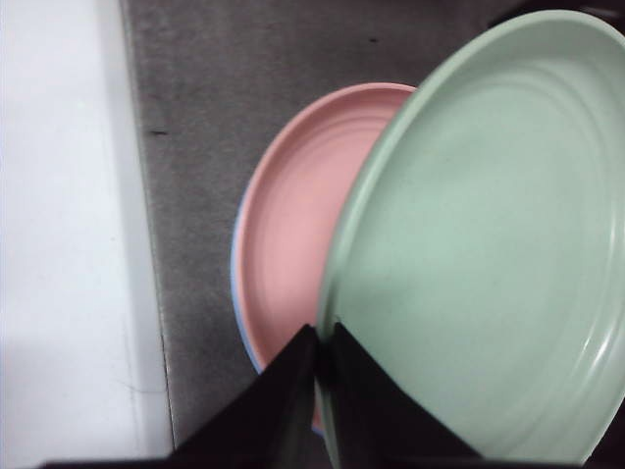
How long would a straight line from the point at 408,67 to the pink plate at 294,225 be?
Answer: About 6.0 in.
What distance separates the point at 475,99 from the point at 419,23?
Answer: About 8.2 in.
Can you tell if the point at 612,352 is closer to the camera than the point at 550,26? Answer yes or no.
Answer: No.
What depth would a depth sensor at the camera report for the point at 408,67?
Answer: About 12.3 in.
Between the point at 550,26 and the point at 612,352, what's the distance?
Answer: About 6.6 in.
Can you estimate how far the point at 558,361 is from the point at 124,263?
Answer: About 8.6 in.
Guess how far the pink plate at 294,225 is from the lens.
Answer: About 9.7 in.
